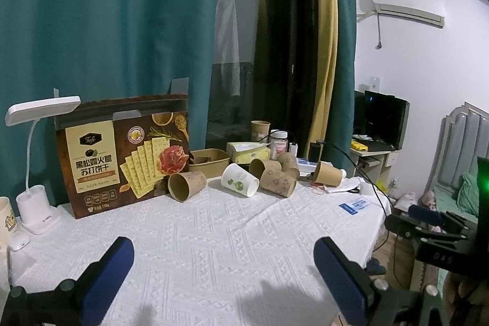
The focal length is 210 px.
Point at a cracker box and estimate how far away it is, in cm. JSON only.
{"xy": [123, 155], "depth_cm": 45.0}
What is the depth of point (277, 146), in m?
0.788
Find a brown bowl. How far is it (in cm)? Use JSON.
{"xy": [211, 165], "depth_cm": 64.0}
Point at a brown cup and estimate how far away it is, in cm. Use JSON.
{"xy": [187, 185], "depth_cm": 55.1}
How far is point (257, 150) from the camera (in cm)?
68.1
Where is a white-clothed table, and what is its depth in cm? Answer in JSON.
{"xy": [211, 252], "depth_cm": 37.3}
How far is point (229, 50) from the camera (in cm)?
139.9
